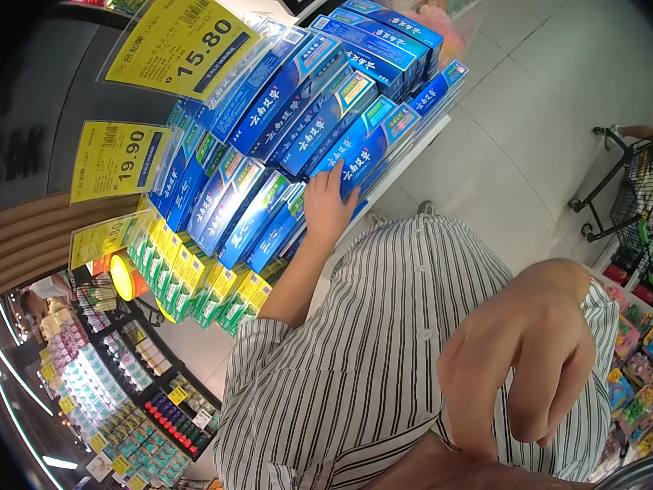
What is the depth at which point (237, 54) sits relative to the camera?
28.5cm

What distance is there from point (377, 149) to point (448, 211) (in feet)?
3.286

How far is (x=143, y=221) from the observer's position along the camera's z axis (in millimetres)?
480

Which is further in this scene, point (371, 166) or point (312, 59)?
point (371, 166)

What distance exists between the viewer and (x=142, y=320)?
202.5cm

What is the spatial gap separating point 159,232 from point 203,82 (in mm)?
340

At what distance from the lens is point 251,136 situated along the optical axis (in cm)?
32.9

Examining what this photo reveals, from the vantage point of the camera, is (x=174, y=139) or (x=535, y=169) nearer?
(x=174, y=139)

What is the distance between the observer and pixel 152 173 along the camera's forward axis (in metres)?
0.407

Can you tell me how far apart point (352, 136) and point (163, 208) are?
0.415 m

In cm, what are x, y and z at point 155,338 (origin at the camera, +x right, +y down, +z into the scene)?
(-190.5, 98.0, 212.7)

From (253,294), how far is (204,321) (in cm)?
16.6

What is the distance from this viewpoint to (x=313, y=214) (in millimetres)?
421

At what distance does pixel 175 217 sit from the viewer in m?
0.444

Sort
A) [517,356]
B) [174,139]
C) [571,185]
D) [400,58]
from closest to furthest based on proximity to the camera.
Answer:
[517,356] < [400,58] < [174,139] < [571,185]

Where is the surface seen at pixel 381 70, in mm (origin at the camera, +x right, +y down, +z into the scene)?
(86, -301, 345)

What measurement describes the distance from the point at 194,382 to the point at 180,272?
243.6 cm

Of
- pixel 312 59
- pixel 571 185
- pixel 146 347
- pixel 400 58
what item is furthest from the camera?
pixel 146 347

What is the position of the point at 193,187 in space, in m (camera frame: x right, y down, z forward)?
(-0.254, -0.111, 0.418)

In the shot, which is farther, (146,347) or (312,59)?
(146,347)

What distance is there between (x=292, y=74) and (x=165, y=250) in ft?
1.458

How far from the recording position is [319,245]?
1.382 ft

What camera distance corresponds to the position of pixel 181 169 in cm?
41.4
